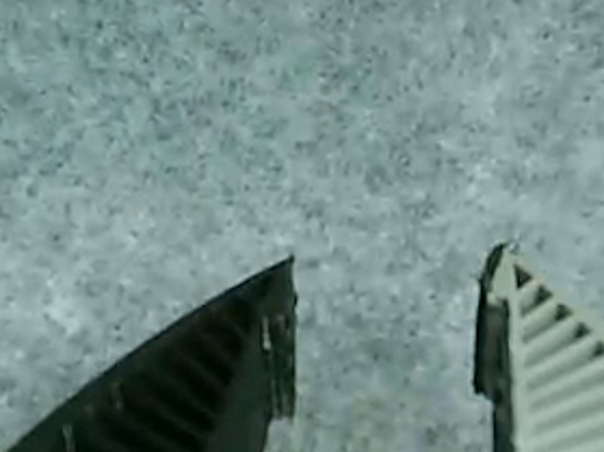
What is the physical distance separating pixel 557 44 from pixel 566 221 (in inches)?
1.05

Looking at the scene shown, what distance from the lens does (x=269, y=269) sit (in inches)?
5.24

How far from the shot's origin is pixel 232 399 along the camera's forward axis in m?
0.104

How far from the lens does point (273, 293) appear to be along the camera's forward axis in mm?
124

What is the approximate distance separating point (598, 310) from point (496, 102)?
0.035 m

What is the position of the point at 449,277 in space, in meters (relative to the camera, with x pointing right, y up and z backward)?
(0.022, -0.008, -0.146)

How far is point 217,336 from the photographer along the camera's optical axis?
114 mm

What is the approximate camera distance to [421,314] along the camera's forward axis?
146mm

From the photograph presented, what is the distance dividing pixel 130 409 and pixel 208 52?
0.194 feet

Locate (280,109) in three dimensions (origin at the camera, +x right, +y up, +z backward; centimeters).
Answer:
(-0.3, 1.7, -14.1)

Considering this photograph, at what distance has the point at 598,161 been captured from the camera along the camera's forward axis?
0.146m

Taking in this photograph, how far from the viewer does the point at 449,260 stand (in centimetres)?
14.6

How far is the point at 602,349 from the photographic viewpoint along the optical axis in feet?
0.346

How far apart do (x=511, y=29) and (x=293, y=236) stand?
45 millimetres

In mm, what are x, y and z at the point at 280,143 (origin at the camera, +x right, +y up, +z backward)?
(-3, 12, -142)

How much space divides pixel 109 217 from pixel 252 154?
2.2cm

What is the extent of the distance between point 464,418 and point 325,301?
0.090 ft

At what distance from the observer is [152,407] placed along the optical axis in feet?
0.329
